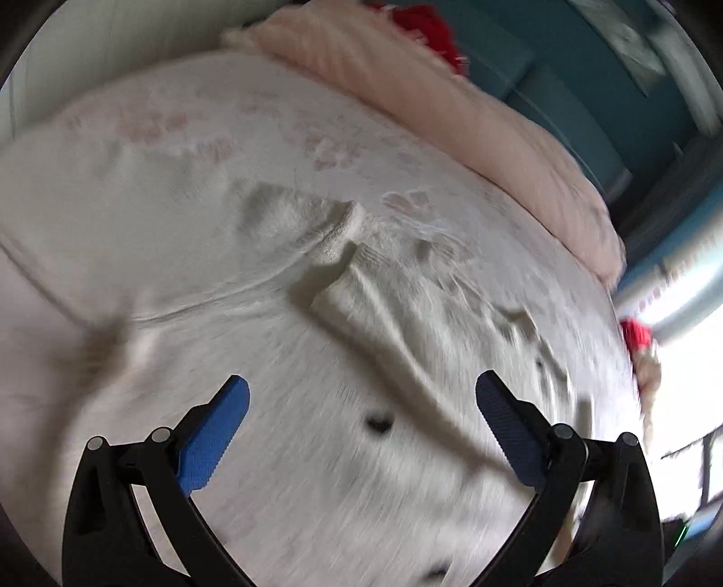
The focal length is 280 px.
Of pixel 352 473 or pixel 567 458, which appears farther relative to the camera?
pixel 352 473

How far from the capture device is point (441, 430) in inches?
7.77

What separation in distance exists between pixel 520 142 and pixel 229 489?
87.2 cm

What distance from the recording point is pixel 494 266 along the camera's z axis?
0.383 metres

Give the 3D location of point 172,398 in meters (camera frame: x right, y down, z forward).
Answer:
(-0.108, 0.060, 0.123)

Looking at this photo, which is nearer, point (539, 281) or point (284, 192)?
point (284, 192)

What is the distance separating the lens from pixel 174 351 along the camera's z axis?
0.137m

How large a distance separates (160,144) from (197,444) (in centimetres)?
28.6

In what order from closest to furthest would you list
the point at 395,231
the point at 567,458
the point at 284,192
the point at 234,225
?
the point at 567,458
the point at 234,225
the point at 284,192
the point at 395,231

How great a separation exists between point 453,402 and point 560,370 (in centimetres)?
26.3

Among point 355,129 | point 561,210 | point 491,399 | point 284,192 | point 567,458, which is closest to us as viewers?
point 567,458

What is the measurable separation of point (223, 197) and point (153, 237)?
0.074 m

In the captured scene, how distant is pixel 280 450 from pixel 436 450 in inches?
4.72

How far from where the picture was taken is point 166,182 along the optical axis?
0.603 ft

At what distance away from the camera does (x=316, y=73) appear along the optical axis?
18.44 inches

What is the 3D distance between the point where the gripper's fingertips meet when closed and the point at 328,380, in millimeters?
59

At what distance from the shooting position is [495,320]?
1.022ft

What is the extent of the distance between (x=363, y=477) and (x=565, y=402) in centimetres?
34.9

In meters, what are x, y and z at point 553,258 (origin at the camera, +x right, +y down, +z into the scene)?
(0.520, -0.093, 0.618)

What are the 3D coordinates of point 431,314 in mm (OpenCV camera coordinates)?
(67, 21, 261)

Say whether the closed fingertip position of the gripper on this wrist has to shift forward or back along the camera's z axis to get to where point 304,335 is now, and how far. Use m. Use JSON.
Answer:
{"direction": "forward", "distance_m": 0.058}

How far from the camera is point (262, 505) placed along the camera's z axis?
116mm

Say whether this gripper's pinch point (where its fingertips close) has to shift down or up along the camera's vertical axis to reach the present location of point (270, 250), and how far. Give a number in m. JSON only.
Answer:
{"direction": "up", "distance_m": 0.068}

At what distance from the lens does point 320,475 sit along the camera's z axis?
0.466ft

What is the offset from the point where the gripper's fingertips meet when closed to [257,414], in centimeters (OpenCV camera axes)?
(-6.2, 3.8, 1.5)

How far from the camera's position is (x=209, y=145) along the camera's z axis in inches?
9.05
